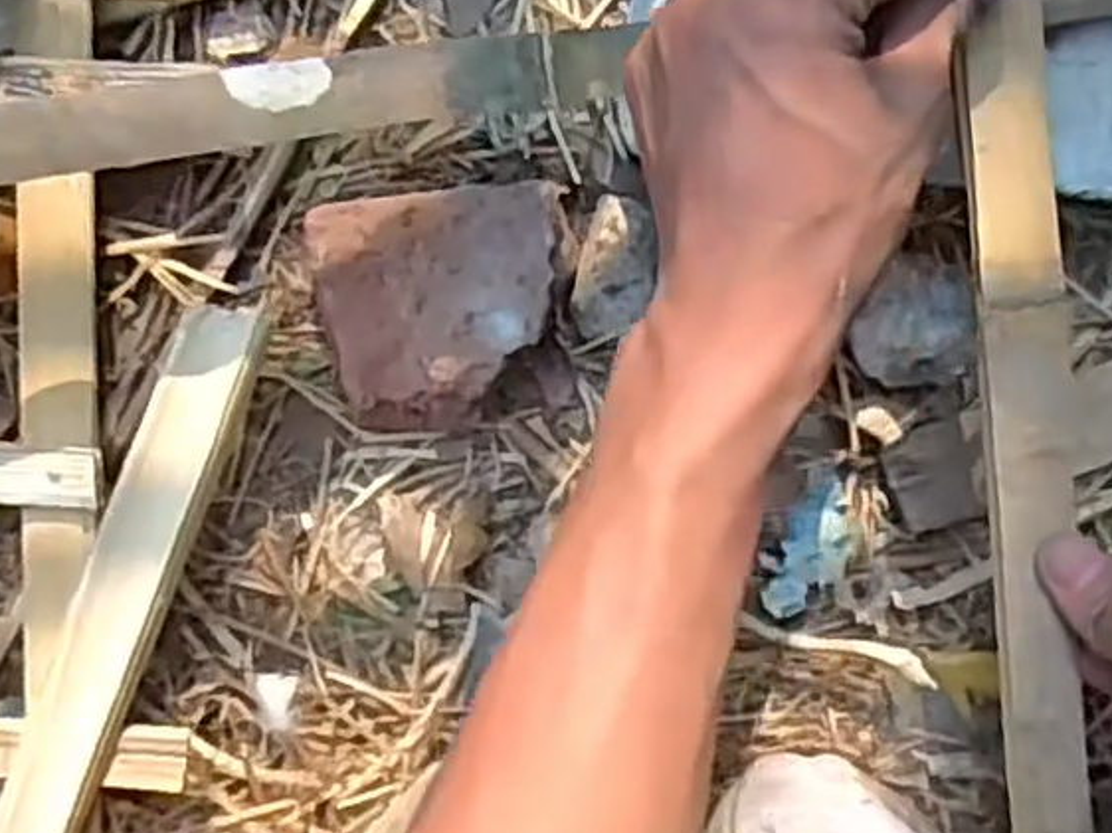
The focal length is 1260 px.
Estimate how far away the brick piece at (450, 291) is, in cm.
42.1
